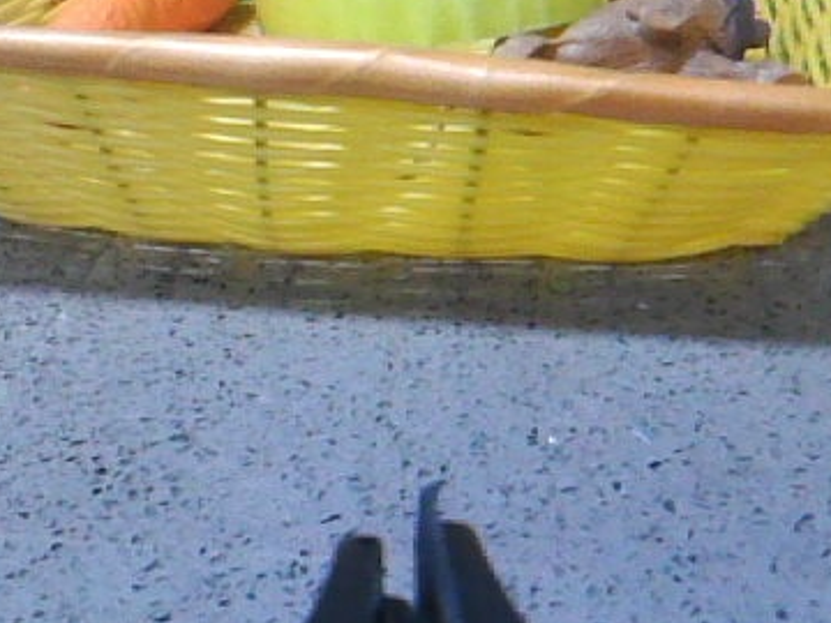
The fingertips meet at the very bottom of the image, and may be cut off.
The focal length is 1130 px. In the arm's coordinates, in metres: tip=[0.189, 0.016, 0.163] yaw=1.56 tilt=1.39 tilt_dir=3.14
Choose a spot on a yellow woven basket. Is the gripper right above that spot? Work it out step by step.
Yellow woven basket: pixel (349, 153)
Going straight down, the gripper lands: below the image
Offset right in the image ~ -0.013 m
Offset up in the image ~ 0.144 m
Image right, in the arm's axes = (cos(yaw), sin(yaw)) = (cos(1.56), sin(1.56)) = (0.011, 1.000)
Image up, in the arm's axes = (-sin(yaw), cos(yaw)) = (-1.000, 0.011)
Move = offset right * image right + offset up * image up = -0.013 * (0.011, 1.000) + 0.144 * (-1.000, 0.011) = (-0.144, -0.011) m
Goal = tip + move = (0.189, 0.016) + (-0.144, -0.011) = (0.045, 0.005) m
Distance to move = sqrt((-0.144)**2 + (-0.011)**2) = 0.144 m
Lined up (within 0.02 m)? 0.144 >= 0.02, so no
